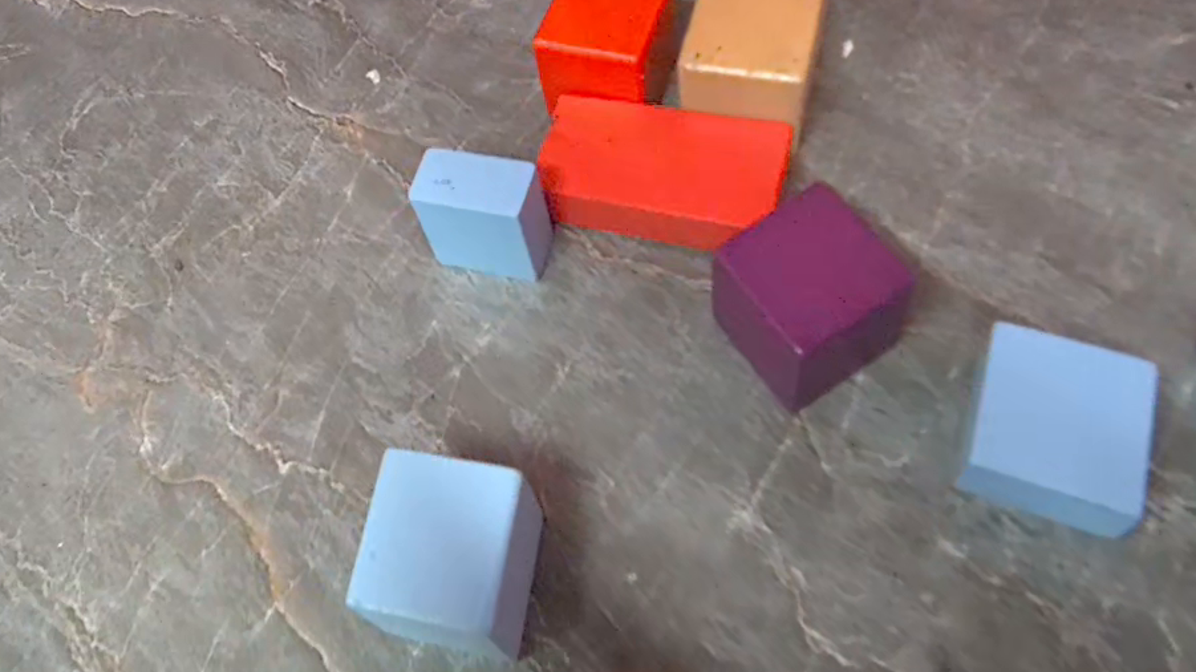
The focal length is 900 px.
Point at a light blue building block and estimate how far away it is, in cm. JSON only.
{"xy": [1063, 416], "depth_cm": 17.3}
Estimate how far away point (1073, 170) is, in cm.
21.1
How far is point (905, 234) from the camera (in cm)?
21.4
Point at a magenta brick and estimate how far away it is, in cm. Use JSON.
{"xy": [817, 283], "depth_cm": 18.1}
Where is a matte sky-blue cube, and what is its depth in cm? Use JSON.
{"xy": [479, 205], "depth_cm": 20.9}
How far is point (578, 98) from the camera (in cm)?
23.6
